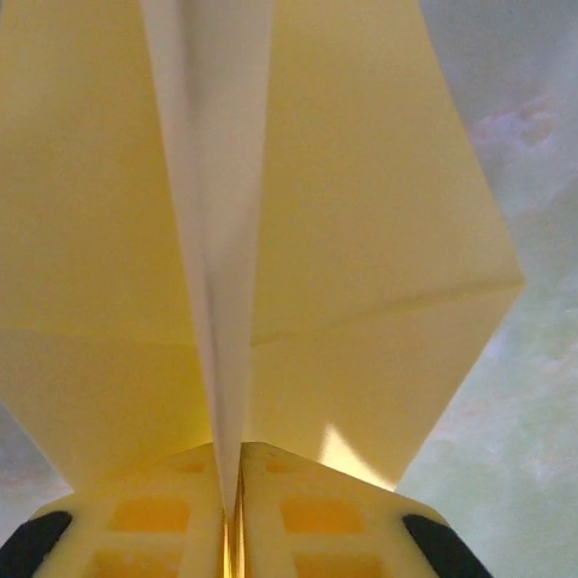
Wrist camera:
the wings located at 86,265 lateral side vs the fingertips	left
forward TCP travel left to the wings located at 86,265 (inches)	0.6
